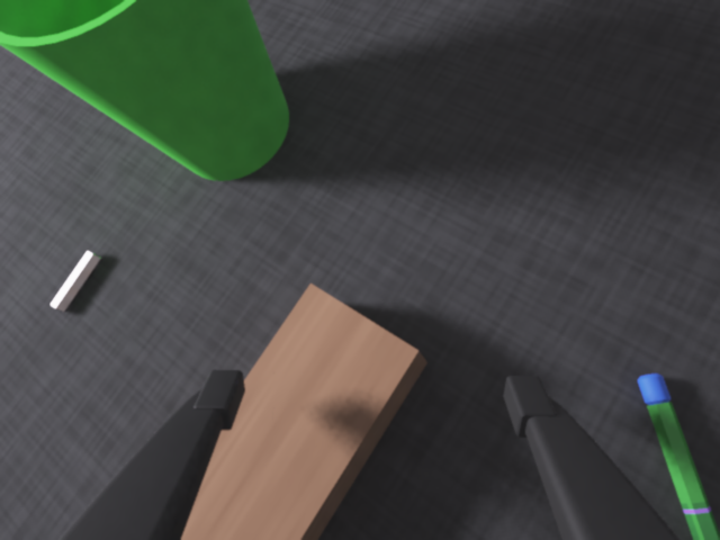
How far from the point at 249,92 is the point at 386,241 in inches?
3.15

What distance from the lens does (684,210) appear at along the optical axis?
175 mm

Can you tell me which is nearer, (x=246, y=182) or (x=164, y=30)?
(x=164, y=30)

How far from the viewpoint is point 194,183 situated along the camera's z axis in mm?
235

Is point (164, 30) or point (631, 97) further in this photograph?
point (631, 97)

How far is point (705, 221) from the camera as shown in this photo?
0.172 m

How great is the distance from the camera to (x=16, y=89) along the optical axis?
0.959ft

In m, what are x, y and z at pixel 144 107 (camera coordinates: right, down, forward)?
(-0.075, -0.057, 0.168)

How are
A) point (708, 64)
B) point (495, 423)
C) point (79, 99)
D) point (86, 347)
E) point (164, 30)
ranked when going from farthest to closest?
point (79, 99)
point (86, 347)
point (708, 64)
point (495, 423)
point (164, 30)

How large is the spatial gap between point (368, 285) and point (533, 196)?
0.244 feet

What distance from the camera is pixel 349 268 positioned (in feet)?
0.656

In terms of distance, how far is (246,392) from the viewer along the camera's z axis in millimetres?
166

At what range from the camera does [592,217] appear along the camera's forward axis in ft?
0.599

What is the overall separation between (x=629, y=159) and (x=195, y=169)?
18.3cm

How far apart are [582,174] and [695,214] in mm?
41

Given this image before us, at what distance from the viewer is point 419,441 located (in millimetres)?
171

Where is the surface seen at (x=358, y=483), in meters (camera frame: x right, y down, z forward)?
(-0.001, 0.076, 0.171)
